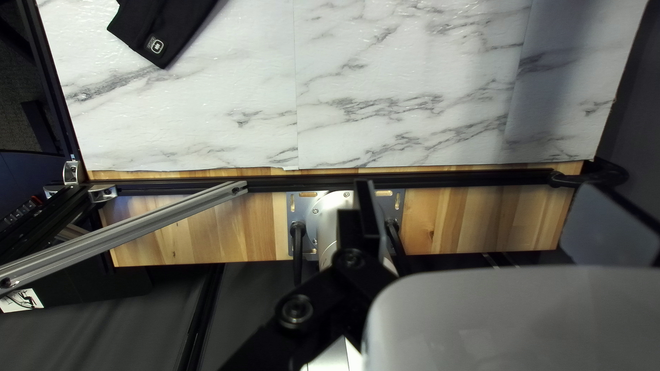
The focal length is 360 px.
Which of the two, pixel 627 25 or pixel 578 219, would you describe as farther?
pixel 627 25

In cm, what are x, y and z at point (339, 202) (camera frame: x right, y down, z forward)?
(3.0, 2.2, 54.2)

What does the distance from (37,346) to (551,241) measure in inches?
43.98

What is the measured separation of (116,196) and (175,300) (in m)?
0.516

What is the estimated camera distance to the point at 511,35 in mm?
479

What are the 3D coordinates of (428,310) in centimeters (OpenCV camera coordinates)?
(2.2, 2.4, 7.2)

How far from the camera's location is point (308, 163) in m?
0.539

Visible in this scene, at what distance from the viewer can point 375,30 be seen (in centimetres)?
46.6

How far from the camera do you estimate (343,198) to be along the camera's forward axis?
54.3cm

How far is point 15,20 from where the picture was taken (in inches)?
43.38

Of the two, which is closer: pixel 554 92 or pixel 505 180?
pixel 554 92

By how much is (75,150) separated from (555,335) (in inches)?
23.68

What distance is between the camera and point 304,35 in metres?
0.464

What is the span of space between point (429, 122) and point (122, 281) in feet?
2.550

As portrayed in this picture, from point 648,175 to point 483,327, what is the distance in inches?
26.47

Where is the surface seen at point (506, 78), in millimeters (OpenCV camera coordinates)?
(260, -151, 503)

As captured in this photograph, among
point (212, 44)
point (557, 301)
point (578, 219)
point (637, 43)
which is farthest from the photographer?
point (637, 43)

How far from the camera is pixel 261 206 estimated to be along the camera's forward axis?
1.873 feet

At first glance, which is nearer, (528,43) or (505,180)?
(528,43)

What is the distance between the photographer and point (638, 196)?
1.846ft

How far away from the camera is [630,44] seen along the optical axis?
1.615 ft

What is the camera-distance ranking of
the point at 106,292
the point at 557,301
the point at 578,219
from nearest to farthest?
1. the point at 557,301
2. the point at 578,219
3. the point at 106,292

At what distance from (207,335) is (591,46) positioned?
3.054 ft
